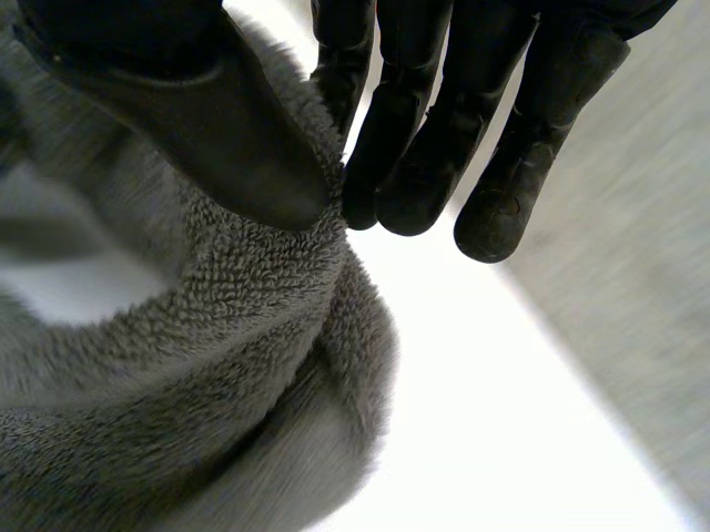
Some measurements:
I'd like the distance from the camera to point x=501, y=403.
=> 16.6 inches
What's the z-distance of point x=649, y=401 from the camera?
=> 21.8 inches
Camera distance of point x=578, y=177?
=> 22.3 inches
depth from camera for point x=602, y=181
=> 21.6 inches
